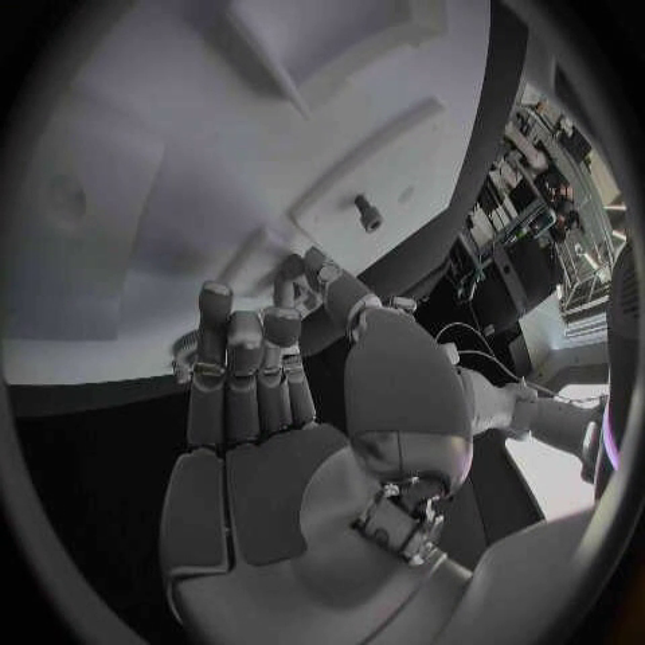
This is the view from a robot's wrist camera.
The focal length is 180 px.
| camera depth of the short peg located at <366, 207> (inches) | 4 |
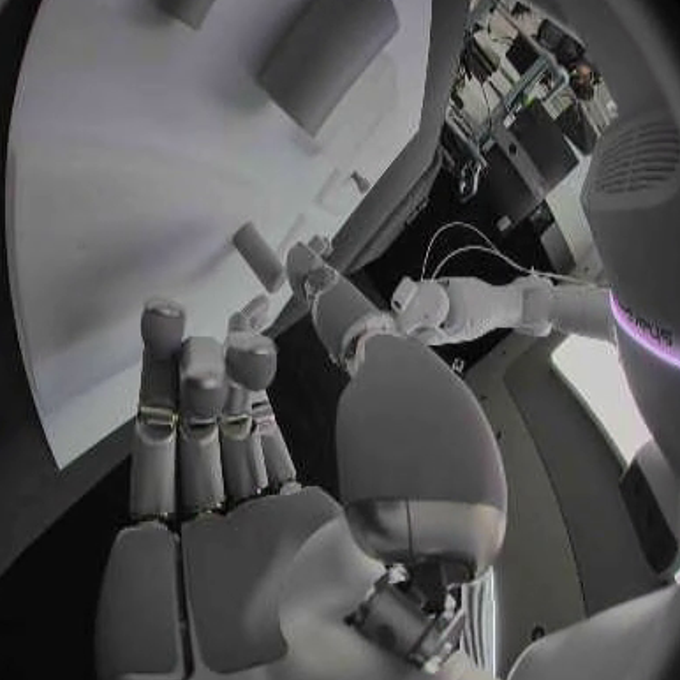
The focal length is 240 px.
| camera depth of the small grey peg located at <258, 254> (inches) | 5 |
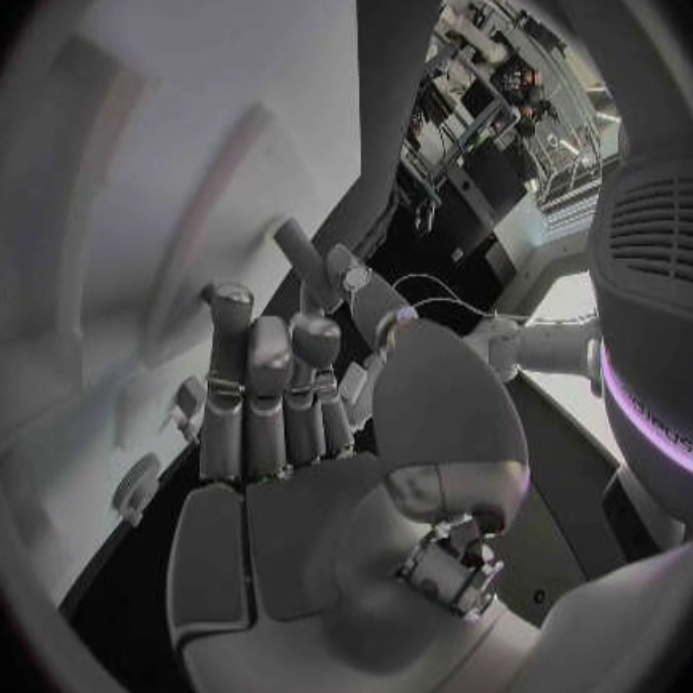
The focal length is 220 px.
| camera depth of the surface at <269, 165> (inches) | 3 |
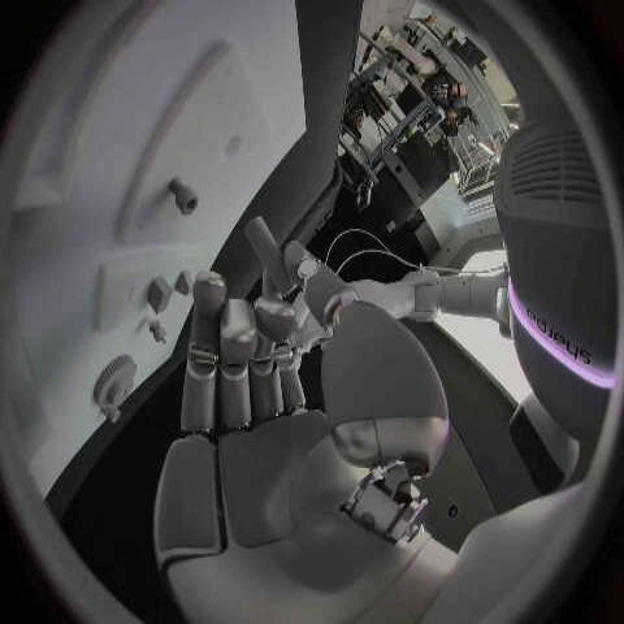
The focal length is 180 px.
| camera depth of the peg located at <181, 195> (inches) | 3 |
